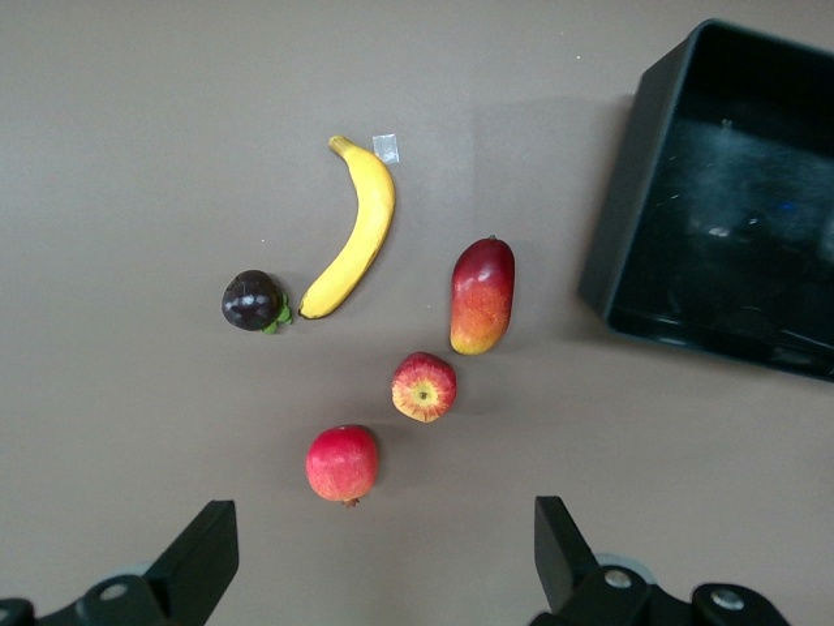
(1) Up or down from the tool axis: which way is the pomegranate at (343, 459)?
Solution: It's down.
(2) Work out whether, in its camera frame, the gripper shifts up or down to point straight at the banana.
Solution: Looks like up.
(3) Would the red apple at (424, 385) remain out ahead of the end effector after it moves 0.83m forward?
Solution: Nope
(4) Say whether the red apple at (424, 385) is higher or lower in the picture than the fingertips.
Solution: In the picture, the red apple at (424, 385) appears higher than the fingertips.
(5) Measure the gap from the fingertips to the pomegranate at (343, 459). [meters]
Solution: Around 0.37m to the pomegranate at (343, 459).
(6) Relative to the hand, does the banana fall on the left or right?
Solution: My answer: left.
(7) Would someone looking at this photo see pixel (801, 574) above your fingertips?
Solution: Nope.
